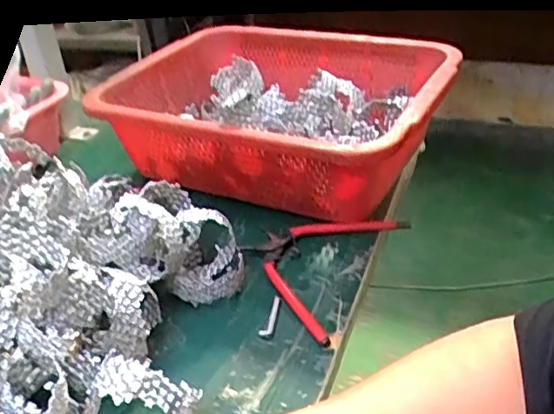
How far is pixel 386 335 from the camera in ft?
4.222

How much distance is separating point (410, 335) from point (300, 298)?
0.930 metres

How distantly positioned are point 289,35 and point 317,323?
37.9cm

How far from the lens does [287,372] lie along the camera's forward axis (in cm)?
41.0

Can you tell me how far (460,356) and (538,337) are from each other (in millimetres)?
44

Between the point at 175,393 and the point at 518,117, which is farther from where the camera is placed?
the point at 518,117

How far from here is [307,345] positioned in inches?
16.82

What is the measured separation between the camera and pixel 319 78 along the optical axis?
61.5 centimetres

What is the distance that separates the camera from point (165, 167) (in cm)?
59.1

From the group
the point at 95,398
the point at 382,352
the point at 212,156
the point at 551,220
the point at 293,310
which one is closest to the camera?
the point at 95,398

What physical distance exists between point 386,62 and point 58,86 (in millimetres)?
363

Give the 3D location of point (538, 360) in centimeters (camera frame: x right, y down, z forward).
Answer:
(13.6, 8.0, 30.8)

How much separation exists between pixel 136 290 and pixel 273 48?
1.260 feet

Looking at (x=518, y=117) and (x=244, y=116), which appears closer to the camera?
(x=244, y=116)

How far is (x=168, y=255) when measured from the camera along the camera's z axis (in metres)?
0.444

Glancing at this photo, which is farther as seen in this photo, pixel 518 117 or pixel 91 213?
pixel 518 117

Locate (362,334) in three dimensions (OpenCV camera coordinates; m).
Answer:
(0.178, 0.265, 1.231)

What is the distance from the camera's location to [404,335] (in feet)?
4.350

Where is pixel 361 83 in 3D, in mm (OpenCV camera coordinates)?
(93, -136, 654)

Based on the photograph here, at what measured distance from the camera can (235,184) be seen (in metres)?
0.559

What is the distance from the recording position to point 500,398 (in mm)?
316

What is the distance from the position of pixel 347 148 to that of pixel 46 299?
23.8 cm

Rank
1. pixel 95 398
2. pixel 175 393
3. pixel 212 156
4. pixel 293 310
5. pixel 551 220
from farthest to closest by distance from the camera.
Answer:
pixel 551 220 → pixel 212 156 → pixel 293 310 → pixel 175 393 → pixel 95 398
